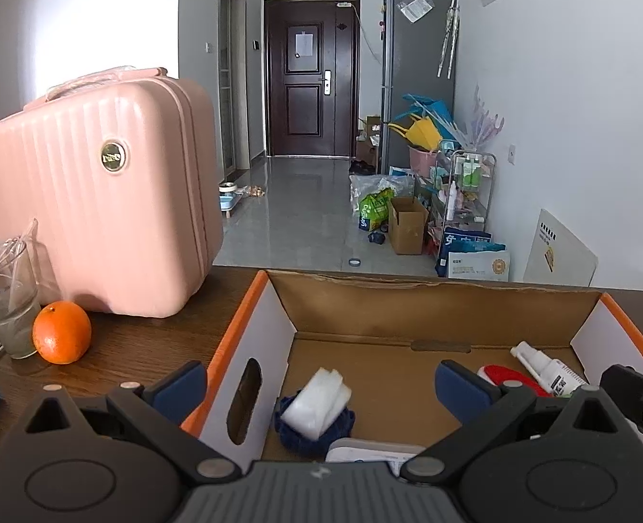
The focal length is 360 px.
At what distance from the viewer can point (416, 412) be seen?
251mm

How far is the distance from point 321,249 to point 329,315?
1.94 m

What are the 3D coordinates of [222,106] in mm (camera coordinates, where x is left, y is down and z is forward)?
(963, -1509, 3170)

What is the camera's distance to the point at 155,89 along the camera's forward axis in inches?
9.76

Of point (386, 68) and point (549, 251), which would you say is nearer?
point (549, 251)

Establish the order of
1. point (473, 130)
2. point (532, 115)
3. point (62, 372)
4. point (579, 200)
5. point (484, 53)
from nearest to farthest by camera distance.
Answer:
1. point (62, 372)
2. point (579, 200)
3. point (532, 115)
4. point (484, 53)
5. point (473, 130)

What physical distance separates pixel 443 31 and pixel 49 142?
2.81 m

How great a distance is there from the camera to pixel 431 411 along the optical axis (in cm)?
25.1

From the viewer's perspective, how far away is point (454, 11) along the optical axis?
6.824ft

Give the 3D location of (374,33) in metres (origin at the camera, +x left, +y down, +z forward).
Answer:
(-0.630, -2.734, 3.648)

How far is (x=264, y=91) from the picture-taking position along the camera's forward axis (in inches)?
163.40

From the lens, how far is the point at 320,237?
7.808 feet

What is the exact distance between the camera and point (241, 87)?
3410 millimetres

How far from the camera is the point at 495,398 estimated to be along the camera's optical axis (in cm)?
9.1

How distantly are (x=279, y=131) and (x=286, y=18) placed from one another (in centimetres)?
151.3

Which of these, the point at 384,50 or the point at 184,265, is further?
the point at 384,50

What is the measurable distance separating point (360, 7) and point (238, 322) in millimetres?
4525

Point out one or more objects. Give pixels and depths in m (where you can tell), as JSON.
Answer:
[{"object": "orange", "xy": [62, 332], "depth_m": 0.260}, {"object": "glass", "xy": [8, 305]}, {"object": "open cardboard box", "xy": [257, 339], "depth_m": 0.252}, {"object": "white tape roll", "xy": [319, 407], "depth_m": 0.199}, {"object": "pink suitcase", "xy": [94, 199], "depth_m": 0.268}]
